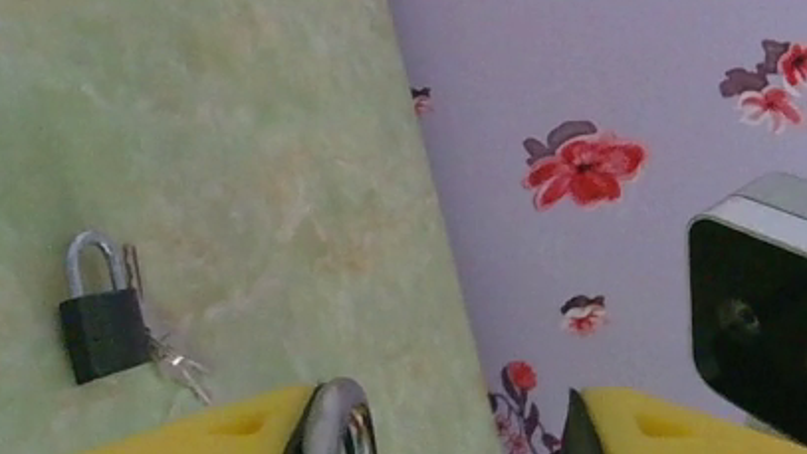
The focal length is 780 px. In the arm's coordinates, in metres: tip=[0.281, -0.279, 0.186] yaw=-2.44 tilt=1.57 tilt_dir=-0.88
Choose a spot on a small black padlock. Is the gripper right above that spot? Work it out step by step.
Small black padlock: at (106, 330)
Where the gripper would land: left of the picture
Offset right in the picture ≈ 0.060 m
Offset up in the picture ≈ 0.126 m
Picture right, in the arm's axes = (cos(yaw), sin(yaw)) = (cos(-2.44), sin(-2.44)) = (-0.764, -0.645)
Picture up, in the arm's axes = (-sin(yaw), cos(yaw)) = (0.645, -0.764)
Move = offset right × picture right + offset up × picture up = 0.060 × (-0.764, -0.645) + 0.126 × (0.645, -0.764) = (0.035, -0.135) m
Target = tip + move = (0.281, -0.279) + (0.035, -0.135) = (0.316, -0.414) m
Distance to move = √(0.035² + (-0.135)²) = 0.139 m
Lined up (within 0.02 m)? 0.139 ≥ 0.02, so no
